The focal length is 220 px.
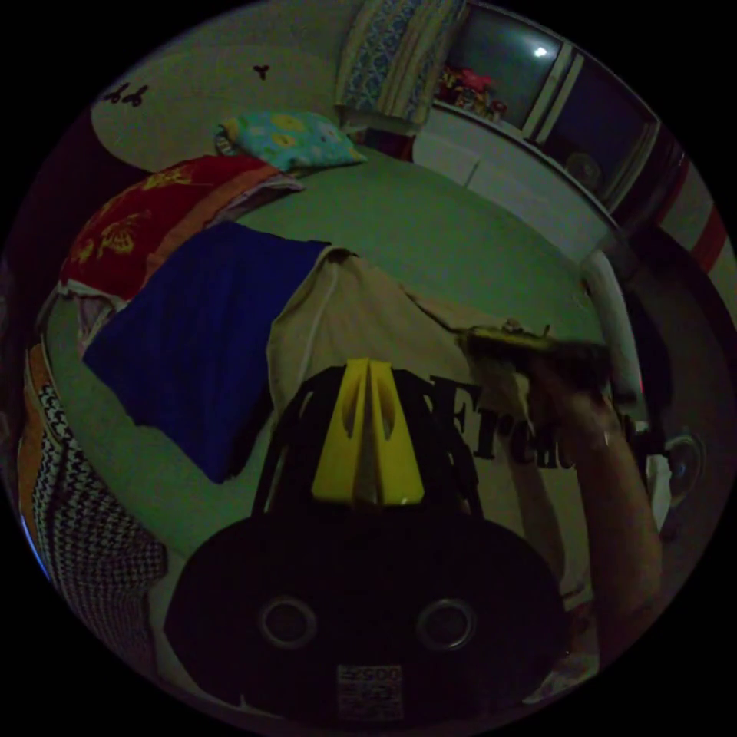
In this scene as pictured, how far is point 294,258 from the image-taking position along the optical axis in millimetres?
297

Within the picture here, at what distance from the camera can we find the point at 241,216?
1.371ft

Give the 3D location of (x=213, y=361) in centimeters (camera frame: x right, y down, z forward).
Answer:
(-19.9, -1.7, 22.6)

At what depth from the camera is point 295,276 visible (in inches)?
11.16

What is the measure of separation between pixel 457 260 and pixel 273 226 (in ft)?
1.521

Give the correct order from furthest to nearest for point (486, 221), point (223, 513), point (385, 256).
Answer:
point (486, 221)
point (385, 256)
point (223, 513)

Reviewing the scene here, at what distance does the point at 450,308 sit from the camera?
38.3cm

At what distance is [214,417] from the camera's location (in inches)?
8.29

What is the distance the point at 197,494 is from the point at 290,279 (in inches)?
12.64

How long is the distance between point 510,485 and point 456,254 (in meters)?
0.540

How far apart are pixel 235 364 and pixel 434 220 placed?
0.690m

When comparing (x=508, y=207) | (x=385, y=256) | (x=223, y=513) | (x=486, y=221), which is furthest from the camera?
(x=508, y=207)

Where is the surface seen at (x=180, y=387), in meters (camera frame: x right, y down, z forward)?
(-0.242, 0.014, 0.207)

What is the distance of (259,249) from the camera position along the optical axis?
0.959 ft

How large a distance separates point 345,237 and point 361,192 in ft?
1.102

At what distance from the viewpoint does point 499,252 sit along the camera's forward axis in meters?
0.594

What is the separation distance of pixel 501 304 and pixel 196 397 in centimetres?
60.8

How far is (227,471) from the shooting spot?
0.665 ft

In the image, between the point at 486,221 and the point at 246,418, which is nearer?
the point at 246,418

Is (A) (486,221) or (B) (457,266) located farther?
(A) (486,221)

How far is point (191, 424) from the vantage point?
0.203 meters

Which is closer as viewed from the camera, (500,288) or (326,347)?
(326,347)

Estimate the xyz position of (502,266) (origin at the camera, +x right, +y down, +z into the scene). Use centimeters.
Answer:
(40.1, -33.9, 54.9)
